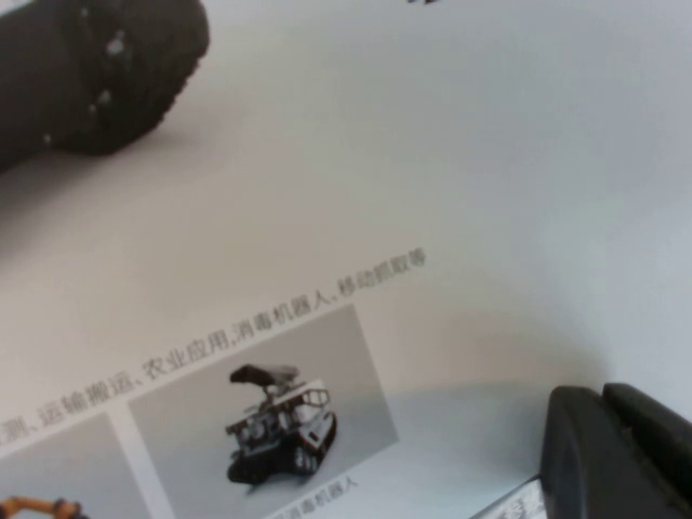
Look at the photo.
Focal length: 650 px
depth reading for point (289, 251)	0.099 meters
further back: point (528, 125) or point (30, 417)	point (528, 125)
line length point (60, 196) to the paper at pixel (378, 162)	0.047 meters
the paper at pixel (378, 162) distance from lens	0.103 meters
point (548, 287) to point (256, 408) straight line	0.054 meters
